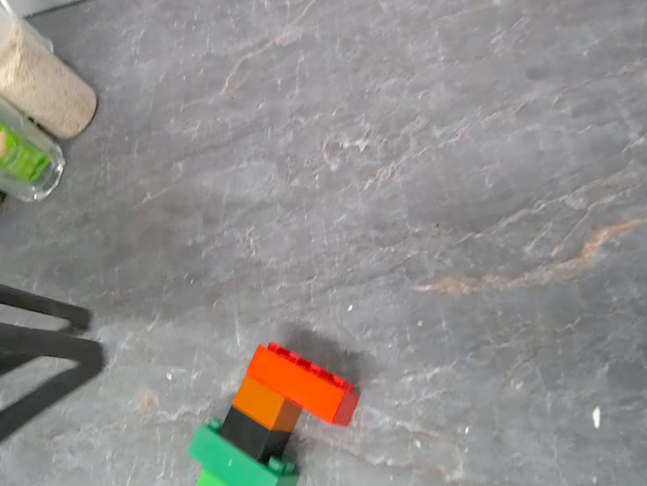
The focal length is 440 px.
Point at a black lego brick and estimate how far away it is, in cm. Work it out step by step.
Position in the image: (264, 444)
Opposite edges: (222, 423), (284, 451)
Apparent size = √((284 - 222)² + (451 - 423)²) = 68 px
True size ≈ 4.2 cm
Distance from the camera = focal length × true size / apparent size = 440 × 4.2 / 68 = 27.2 cm
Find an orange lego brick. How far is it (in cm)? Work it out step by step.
Position in the image: (282, 370)
Opposite edges: (254, 356), (353, 411)
Apparent size = √((353 - 254)² + (411 - 356)²) = 113 px
True size ≈ 6.8 cm
Distance from the camera = focal length × true size / apparent size = 440 × 6.8 / 113 = 26.5 cm
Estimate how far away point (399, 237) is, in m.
0.30
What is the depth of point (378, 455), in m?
0.26
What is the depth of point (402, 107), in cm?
32.6
